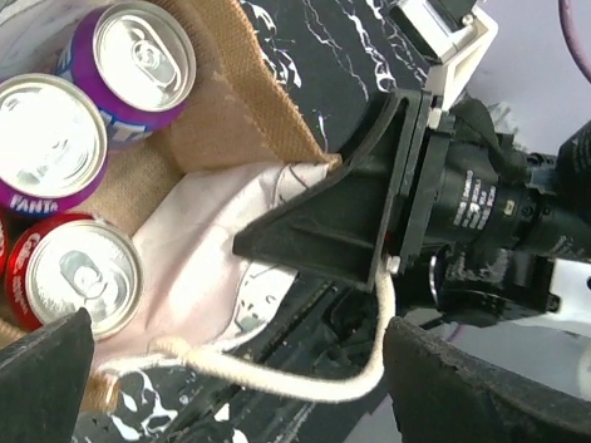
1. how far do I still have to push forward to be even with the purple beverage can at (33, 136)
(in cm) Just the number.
9.6
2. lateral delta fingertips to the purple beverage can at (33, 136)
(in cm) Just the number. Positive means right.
-8.9
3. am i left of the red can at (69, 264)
Nope
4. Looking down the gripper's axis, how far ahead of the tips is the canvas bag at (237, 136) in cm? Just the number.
15.1
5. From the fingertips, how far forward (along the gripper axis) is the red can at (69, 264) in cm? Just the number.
5.8
